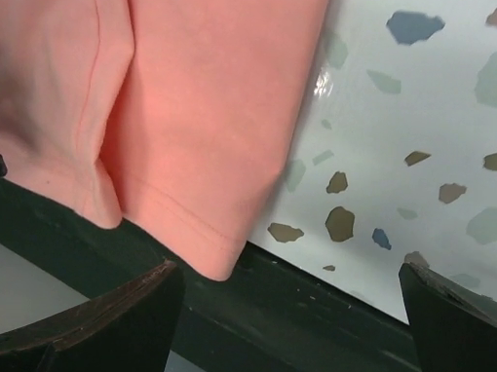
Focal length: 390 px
### What forward advance puts the fingertips level with the pink cloth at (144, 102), in cm? A rough figure will do. Say it as you would aloud.
nine centimetres

### How far do the fingertips need to slide left or right to match up with the pink cloth, in cm? A rough figure will do. Say it as you would aloud.
seven centimetres left

